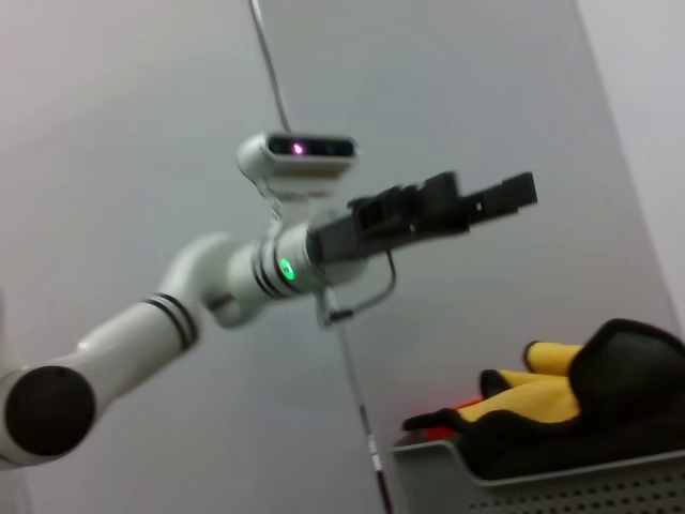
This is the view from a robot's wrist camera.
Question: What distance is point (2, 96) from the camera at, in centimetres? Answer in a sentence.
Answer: It's roughly 78.6 centimeters from the lens.

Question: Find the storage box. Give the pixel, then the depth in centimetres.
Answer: (535, 482), 49.1 centimeters

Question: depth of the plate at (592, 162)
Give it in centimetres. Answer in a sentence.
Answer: I can't tell, because I don't see any plate.

